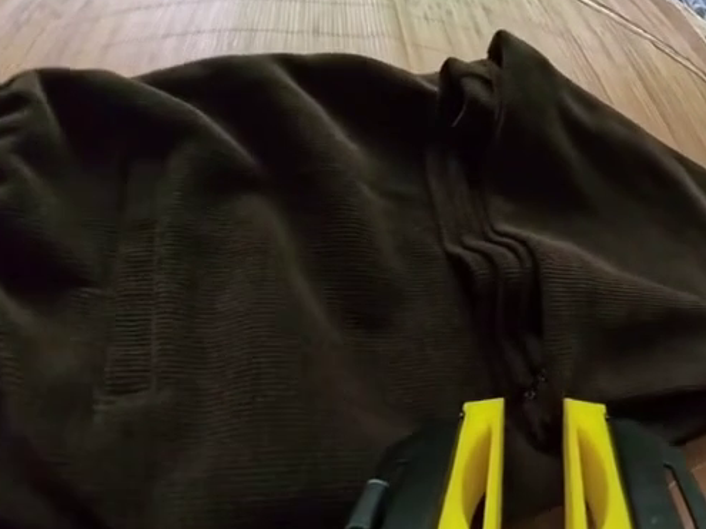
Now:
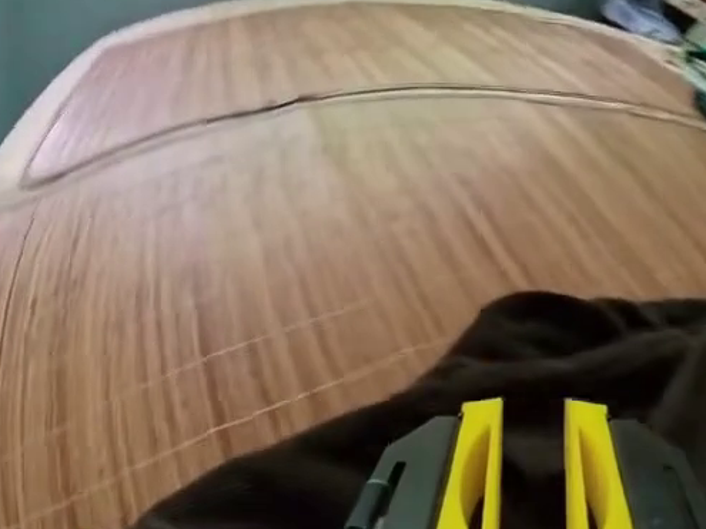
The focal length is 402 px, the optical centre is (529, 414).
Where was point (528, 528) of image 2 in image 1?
[445, 215]
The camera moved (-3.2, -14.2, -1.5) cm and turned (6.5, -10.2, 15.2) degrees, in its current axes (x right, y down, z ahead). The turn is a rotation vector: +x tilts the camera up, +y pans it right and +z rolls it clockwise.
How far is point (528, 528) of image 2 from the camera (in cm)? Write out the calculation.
Match in image 1: (445, 215)
Lens distortion: too large to triangulate
Depth ≈ 23.5 cm
